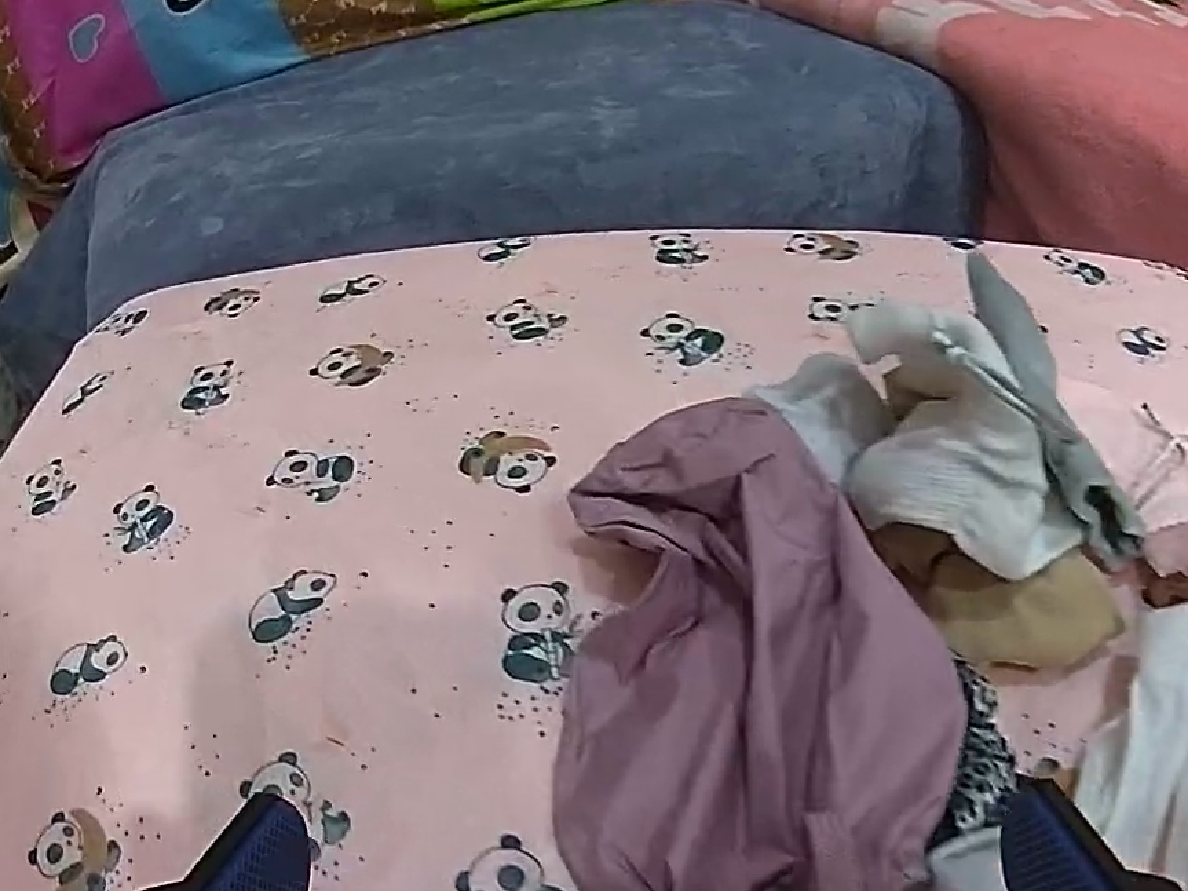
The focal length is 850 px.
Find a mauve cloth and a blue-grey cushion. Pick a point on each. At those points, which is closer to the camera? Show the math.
Mauve cloth: pixel (763, 726), depth ≈ 18.5 cm
Blue-grey cushion: pixel (610, 116), depth ≈ 55.7 cm
Comparison: 18.5 < 55.7
Answer: mauve cloth
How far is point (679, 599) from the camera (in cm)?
21.3
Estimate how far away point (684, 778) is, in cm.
18.9
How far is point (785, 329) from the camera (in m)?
0.343
